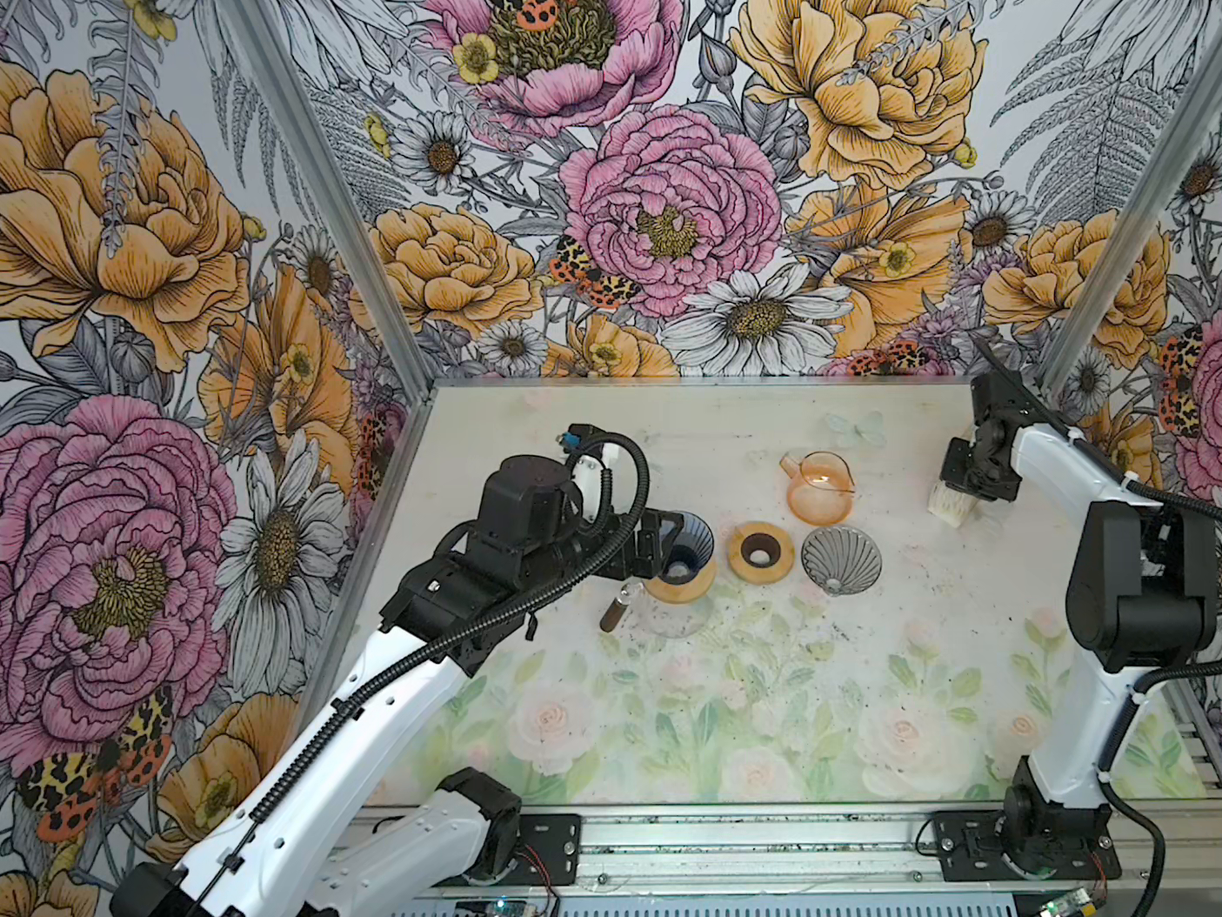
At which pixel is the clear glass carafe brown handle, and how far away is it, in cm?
(664, 620), 93.9 cm
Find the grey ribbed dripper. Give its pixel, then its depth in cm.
(842, 560), 95.7 cm
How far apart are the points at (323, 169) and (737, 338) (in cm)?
68.6
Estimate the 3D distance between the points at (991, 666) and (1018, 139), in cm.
74.0
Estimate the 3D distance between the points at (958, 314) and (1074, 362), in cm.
24.5
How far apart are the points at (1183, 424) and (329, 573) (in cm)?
125.6
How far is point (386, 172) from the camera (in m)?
0.964
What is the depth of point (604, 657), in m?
0.905
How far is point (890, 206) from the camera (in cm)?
101.6
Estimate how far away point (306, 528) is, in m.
0.929
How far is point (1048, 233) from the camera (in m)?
1.050
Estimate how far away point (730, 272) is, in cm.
110.3
